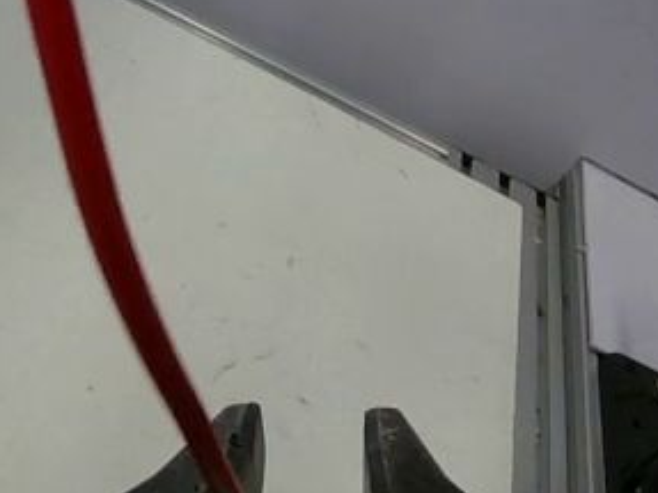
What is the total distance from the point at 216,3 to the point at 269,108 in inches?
4.56

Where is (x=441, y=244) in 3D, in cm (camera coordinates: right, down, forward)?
(6.3, -0.1, 50.7)

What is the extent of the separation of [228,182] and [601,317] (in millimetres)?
232

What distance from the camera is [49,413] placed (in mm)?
326

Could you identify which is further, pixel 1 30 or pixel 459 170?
pixel 459 170

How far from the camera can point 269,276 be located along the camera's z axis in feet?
1.404

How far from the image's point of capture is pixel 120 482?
318mm

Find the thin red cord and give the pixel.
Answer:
(85, 157)

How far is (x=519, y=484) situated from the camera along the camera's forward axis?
411 mm

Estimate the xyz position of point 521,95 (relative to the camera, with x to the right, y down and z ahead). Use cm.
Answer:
(13.0, -10.1, 61.4)

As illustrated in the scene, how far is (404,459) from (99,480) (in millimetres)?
229

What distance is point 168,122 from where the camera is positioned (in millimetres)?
475

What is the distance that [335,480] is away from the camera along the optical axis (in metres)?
0.361

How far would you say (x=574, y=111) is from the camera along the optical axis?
618 mm

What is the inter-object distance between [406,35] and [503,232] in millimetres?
148

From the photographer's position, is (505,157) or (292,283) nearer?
(292,283)

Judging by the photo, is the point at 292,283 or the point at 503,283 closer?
the point at 292,283

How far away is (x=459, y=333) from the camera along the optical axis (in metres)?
0.460
